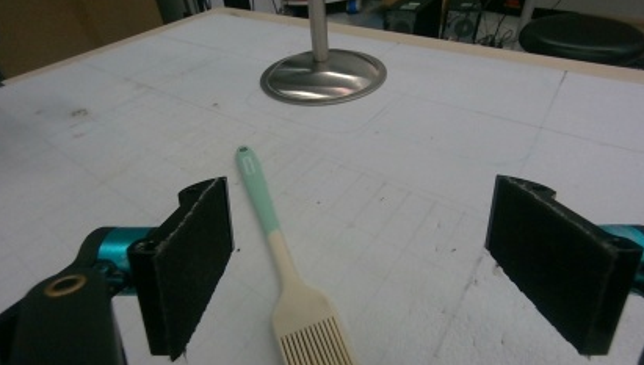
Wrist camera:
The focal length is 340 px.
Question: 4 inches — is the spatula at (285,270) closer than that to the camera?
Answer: No

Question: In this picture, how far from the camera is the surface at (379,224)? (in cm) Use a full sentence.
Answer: The camera is separated from the surface at (379,224) by 22.0 centimetres.

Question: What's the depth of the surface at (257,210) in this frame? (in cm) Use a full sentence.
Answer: The depth of the surface at (257,210) is 23.8 centimetres.

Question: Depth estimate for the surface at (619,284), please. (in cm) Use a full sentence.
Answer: In this image, the depth of the surface at (619,284) is roughly 6.2 centimetres.

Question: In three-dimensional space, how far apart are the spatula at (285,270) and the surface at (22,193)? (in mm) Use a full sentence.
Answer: The vector from the spatula at (285,270) to the surface at (22,193) has a length of 241 millimetres.

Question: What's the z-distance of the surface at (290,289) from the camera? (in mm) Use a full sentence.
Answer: The surface at (290,289) lies at roughly 190 millimetres from the camera.

